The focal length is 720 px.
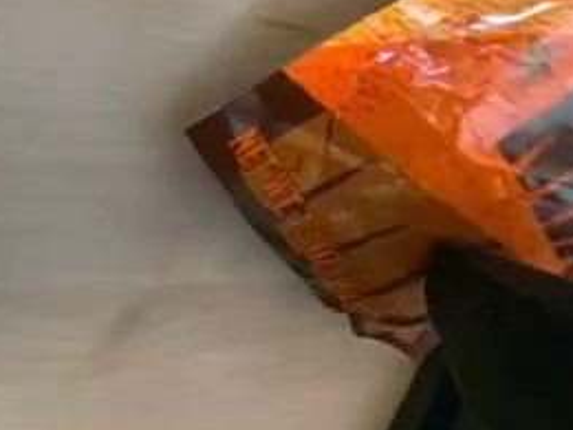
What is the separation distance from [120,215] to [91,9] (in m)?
0.04

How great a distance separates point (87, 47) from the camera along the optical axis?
0.09 meters

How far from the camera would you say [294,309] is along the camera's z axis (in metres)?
0.15

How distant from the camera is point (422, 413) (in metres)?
0.18

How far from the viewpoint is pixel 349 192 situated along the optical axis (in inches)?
4.15

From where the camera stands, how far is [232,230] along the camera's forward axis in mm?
126

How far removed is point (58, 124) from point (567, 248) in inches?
2.97

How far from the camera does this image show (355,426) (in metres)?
0.18

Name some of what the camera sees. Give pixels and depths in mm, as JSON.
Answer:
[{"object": "crinkled red-orange foil packet", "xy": [569, 117], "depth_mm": 109}]

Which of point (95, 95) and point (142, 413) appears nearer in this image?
point (95, 95)

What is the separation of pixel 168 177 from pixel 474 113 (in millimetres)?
45

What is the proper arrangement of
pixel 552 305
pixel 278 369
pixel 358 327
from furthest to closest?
1. pixel 278 369
2. pixel 358 327
3. pixel 552 305

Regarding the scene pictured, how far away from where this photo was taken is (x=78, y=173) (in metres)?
0.10

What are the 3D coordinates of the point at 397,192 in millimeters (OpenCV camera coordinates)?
(15, -3, 106)

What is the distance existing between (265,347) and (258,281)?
1.8 centimetres

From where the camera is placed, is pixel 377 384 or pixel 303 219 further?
pixel 377 384

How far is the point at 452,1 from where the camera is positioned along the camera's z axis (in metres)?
0.10

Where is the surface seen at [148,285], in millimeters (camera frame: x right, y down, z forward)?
(-24, 12, 124)
